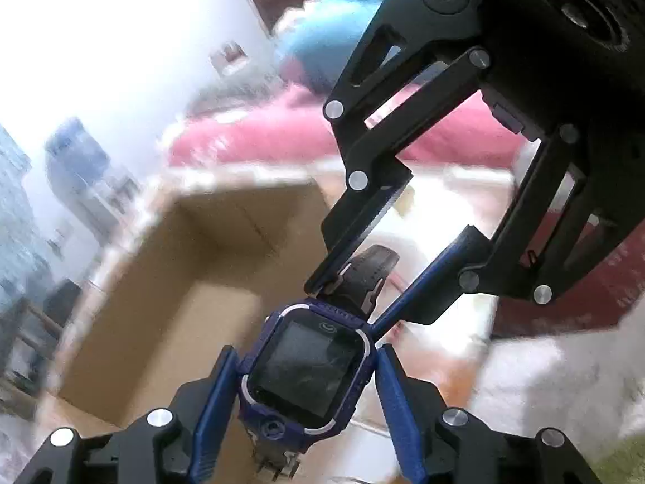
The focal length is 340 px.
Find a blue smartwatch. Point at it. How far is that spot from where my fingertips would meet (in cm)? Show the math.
Where the fingertips would meet: pixel (307, 358), depth ≈ 13.1 cm
Blue smartwatch: pixel (310, 363), depth ≈ 11.4 cm
Ahead = object depth − fingertip depth = 11.4 − 13.1 = -1.7 cm
Right of the fingertips ≈ 0.1 cm
Down from the fingertips ≈ -0.3 cm
Distance = √(ahead² + right² + down²) = √((-1.7)² + 0.1² + (-0.3)²) = 1.7 cm
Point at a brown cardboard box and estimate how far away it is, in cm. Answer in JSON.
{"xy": [223, 257], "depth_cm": 47.1}
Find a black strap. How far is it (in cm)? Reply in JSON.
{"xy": [354, 292], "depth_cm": 13.8}
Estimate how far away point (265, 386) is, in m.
0.110
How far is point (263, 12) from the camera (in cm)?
241.1
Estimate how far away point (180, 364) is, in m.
0.387
